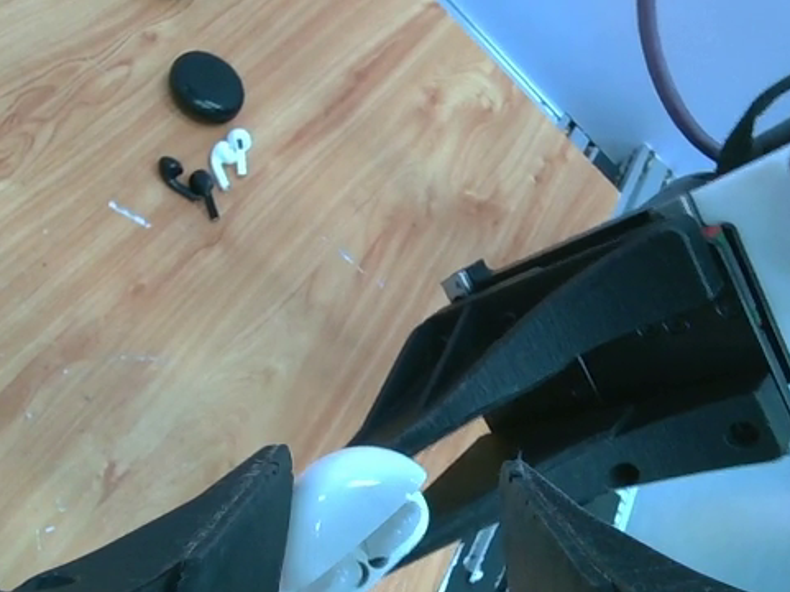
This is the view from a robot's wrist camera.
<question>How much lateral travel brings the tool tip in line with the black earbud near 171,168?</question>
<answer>About 14.3 centimetres left.</answer>
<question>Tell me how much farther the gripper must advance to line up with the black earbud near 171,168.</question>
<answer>Approx. 27.0 centimetres.</answer>
